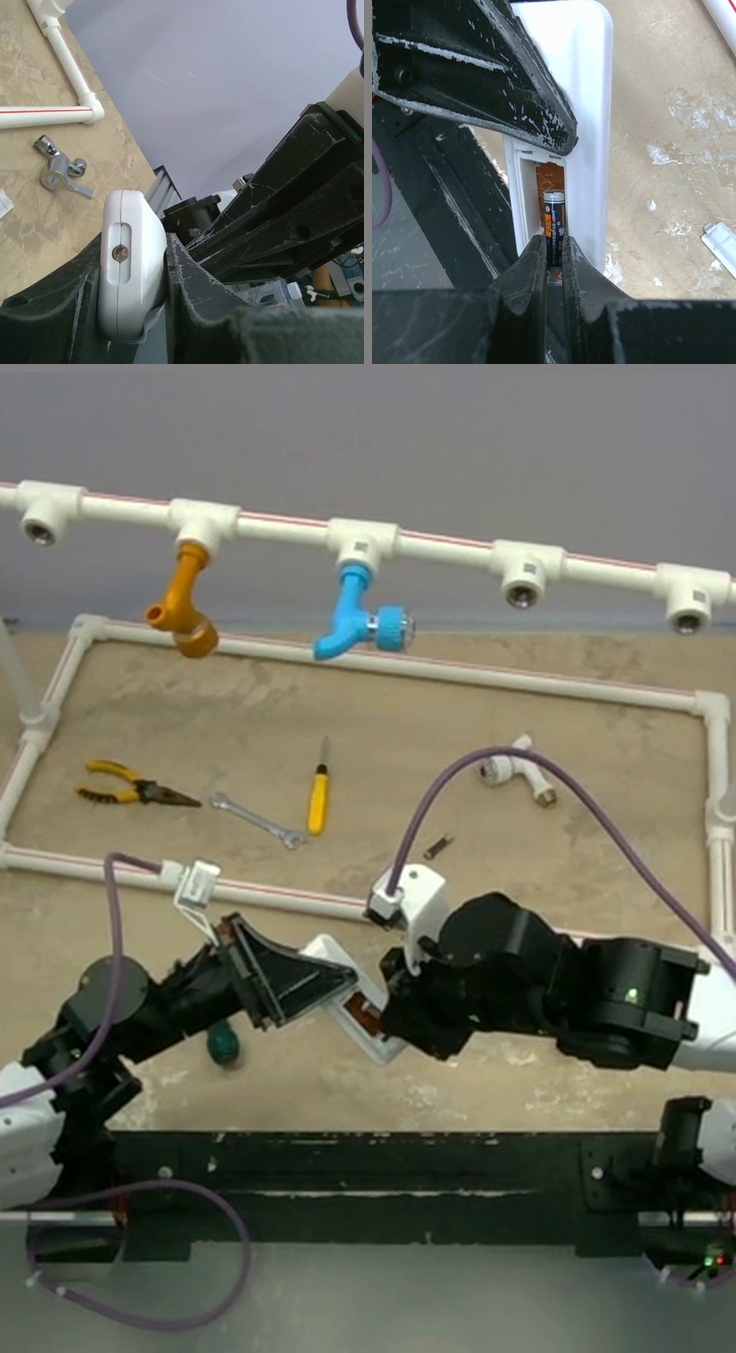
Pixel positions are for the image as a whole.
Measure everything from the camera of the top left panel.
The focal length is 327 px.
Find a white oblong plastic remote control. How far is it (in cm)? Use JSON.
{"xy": [130, 266], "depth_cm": 10.1}
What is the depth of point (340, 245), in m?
0.185
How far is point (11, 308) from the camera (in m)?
0.070
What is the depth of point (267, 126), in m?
0.718
